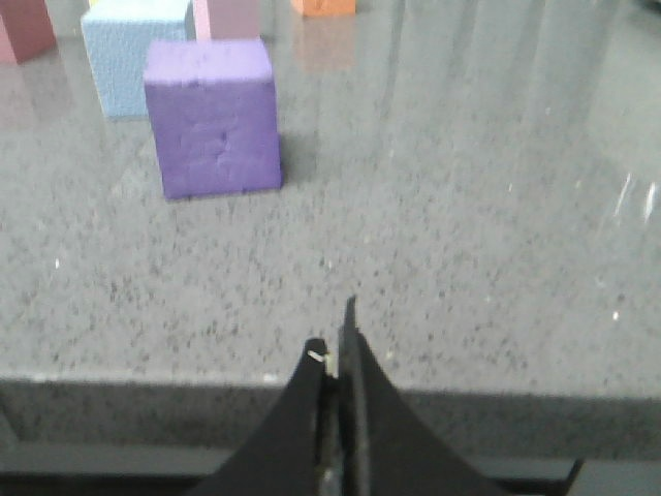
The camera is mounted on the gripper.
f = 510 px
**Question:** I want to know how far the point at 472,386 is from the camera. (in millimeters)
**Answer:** 169

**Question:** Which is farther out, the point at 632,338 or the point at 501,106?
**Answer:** point at 501,106

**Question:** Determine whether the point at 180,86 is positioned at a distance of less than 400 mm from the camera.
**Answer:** yes

